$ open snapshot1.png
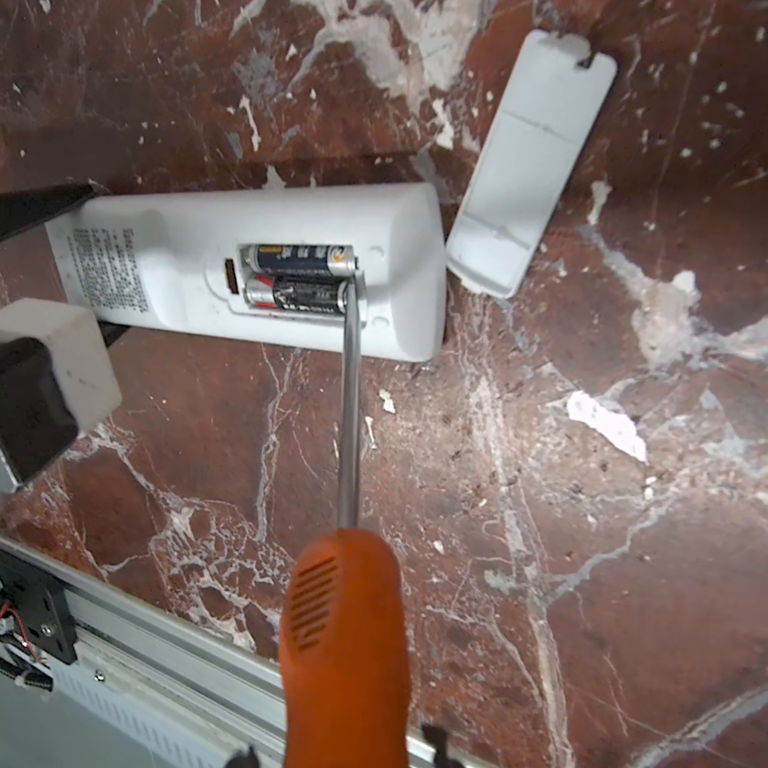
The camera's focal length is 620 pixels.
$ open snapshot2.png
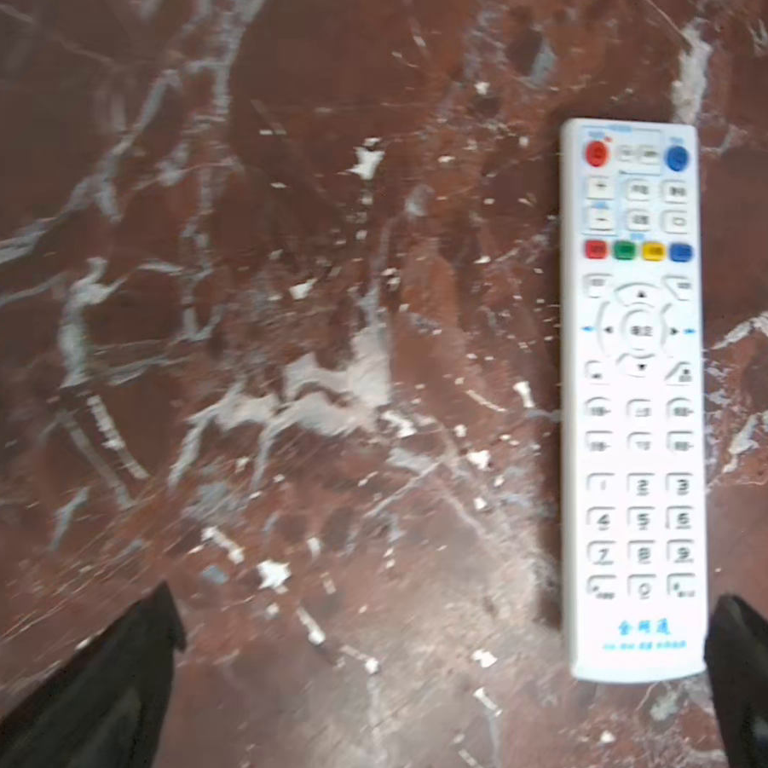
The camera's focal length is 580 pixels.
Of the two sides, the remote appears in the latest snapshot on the right.
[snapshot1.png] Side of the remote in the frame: left.
